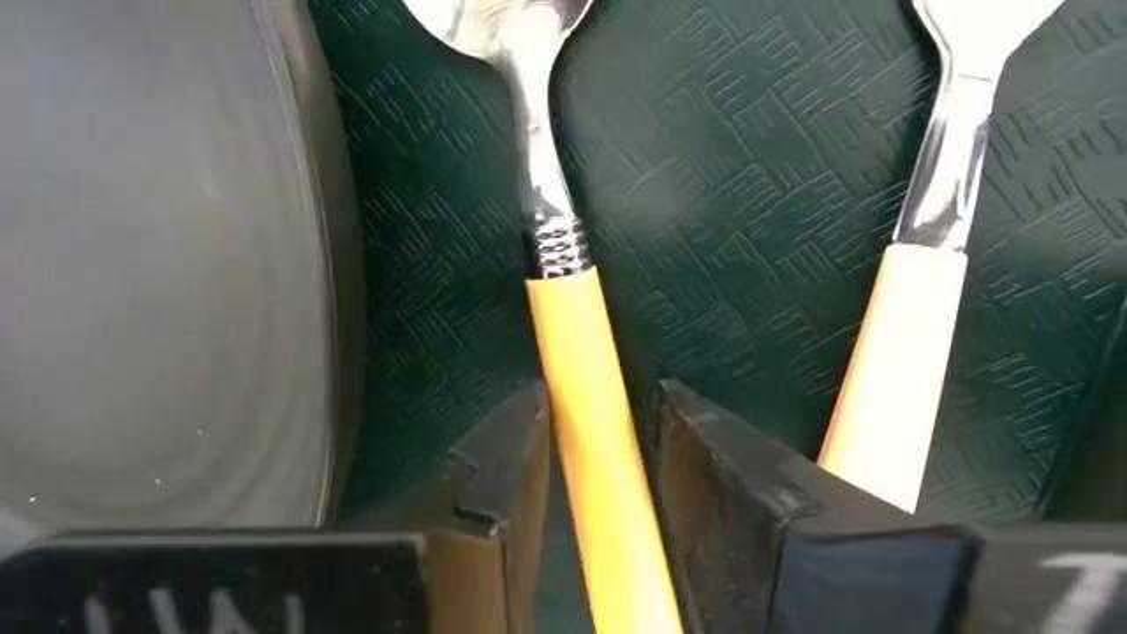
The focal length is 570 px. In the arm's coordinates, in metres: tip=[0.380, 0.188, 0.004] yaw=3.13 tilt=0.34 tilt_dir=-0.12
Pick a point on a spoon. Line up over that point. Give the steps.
Spoon: pixel (567, 335)
Going straight down, the gripper lands at: (617, 414)
Error right in the picture ≈ -0.009 m
Error up in the picture ≈ 0.017 m
Picture right, in the arm's axes = (cos(yaw), sin(yaw)) = (cos(3.13), sin(3.13)) = (-1.000, 0.012)
Picture up, in the arm's axes = (-sin(yaw), cos(yaw)) = (-0.012, -1.000)
Move = error right * picture right + error up * picture up = -0.009 * (-1.000, 0.012) + 0.017 * (-0.012, -1.000) = (0.009, -0.017) m
Target = tip + move = (0.380, 0.188) + (0.009, -0.017) = (0.389, 0.171) m
Length of the move = sqrt(0.009^2 + (-0.017)^2) = 0.019 m
Lined up before moving (within 0.02 m)? 0.019 < 0.02, so yes
